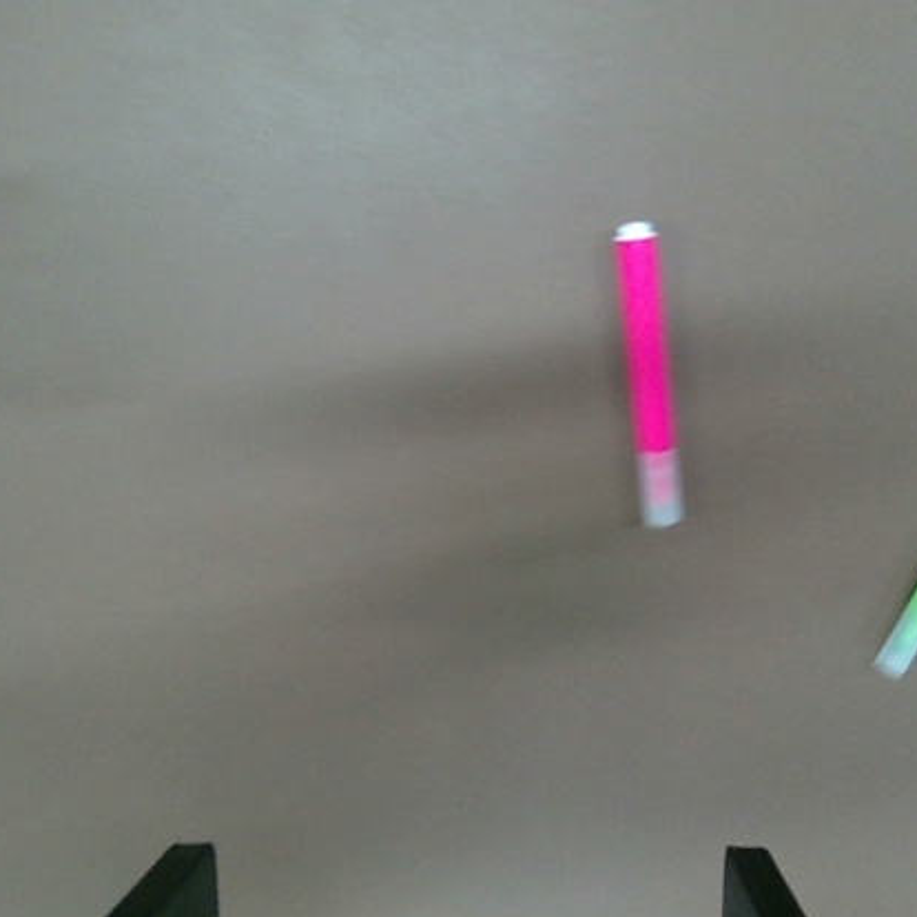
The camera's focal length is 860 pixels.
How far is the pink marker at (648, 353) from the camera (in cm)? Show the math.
Actual size ≈ 13.5 cm
Endpoints: (635, 222), (665, 526)
Apparent size = sqrt((665 - 635)^2 + (526 - 222)^2) = 305 px
Depth = focal length * actual size / apparent size = 860 * 13.5 / 305 = 38.1 cm
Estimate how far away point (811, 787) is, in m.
0.470
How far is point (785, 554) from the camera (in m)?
0.419
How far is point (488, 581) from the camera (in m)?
0.409
